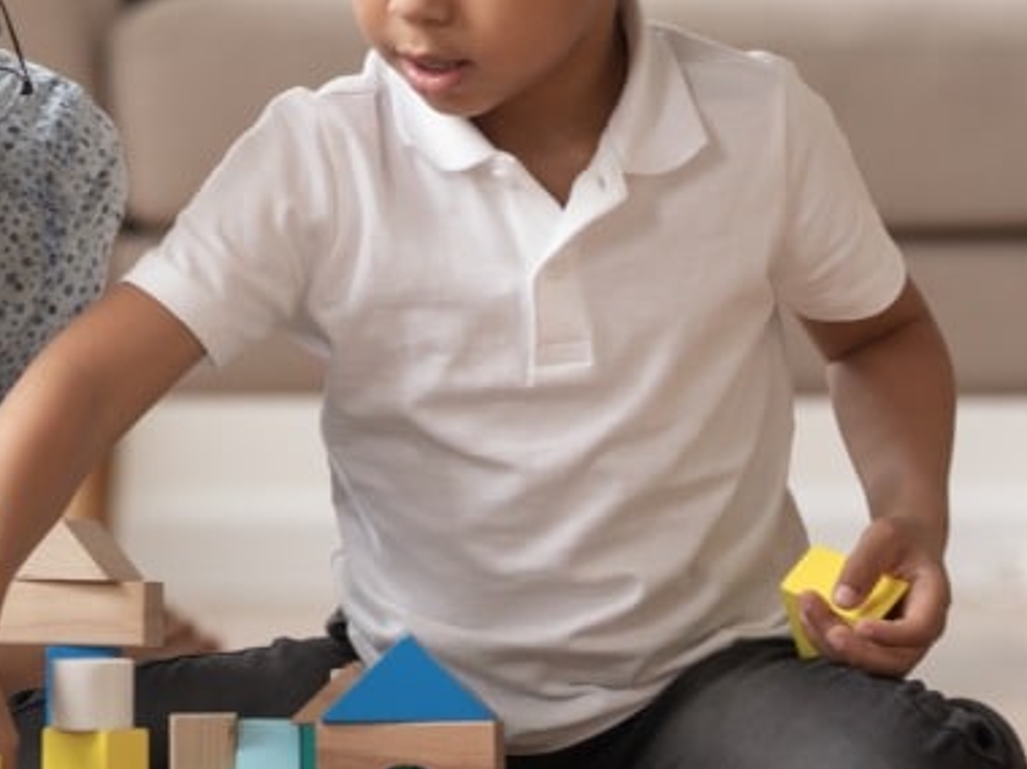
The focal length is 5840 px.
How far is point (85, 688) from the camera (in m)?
1.979
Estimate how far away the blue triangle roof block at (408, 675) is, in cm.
204.1
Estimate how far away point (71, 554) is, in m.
2.024
